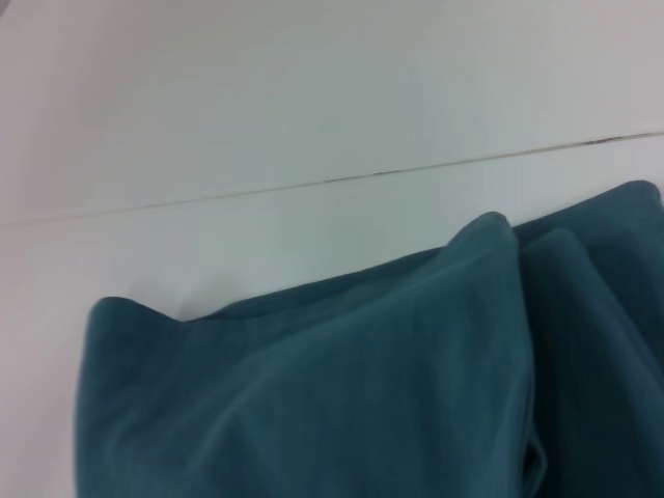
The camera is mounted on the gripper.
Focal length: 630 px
Depth-wise, the spot at pixel (331, 167) exceeds the spot at pixel (275, 330) by 47 millimeters.
The spot at pixel (196, 141) is at a depth of 437 millimeters.
A straight line from the spot at pixel (342, 109) to the spot at pixel (196, 141) would be 116 millimeters long.
Of the spot at pixel (577, 299) and the spot at pixel (342, 109), the camera is farther from the spot at pixel (342, 109).
Out of the spot at pixel (604, 296) and the spot at pixel (77, 43), the one further from the camera is the spot at pixel (77, 43).
Between the spot at pixel (604, 296) and the spot at pixel (275, 330), the distance is 152 millimeters.
